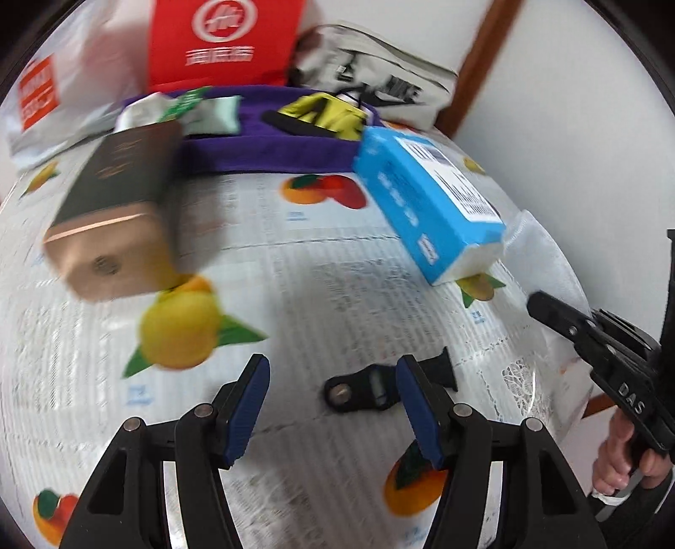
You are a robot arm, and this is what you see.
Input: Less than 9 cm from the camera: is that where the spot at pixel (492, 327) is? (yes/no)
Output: no
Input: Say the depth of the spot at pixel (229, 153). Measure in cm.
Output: around 18.9 cm
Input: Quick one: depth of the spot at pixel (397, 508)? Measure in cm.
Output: around 10.5 cm
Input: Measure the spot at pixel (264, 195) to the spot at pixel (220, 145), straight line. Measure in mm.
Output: around 62 mm
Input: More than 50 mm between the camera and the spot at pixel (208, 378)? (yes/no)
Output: yes
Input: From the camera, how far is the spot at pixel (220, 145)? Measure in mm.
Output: around 180 mm
